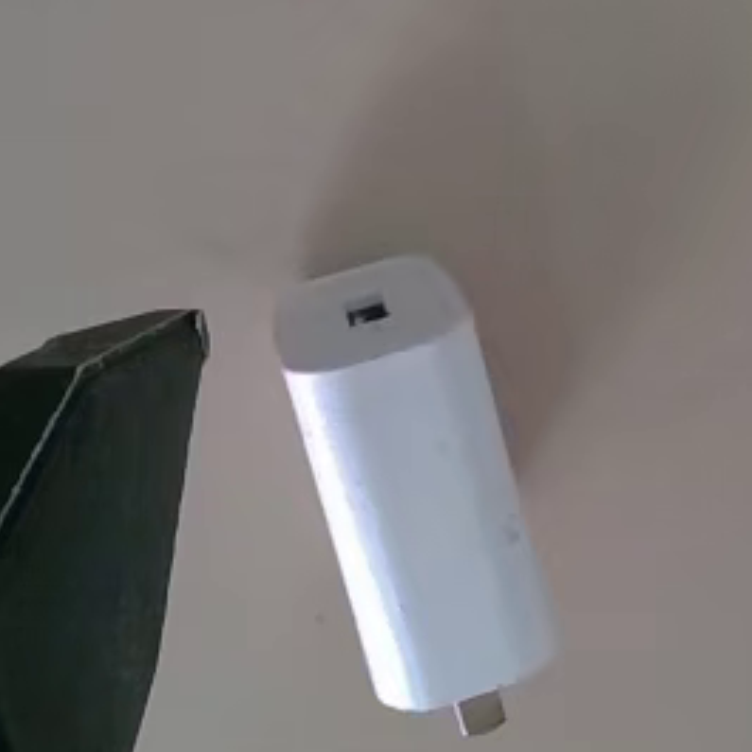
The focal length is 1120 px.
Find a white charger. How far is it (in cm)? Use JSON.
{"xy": [381, 361], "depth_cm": 13.0}
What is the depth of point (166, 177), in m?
0.150
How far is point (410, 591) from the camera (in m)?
0.139
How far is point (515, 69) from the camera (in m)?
0.158
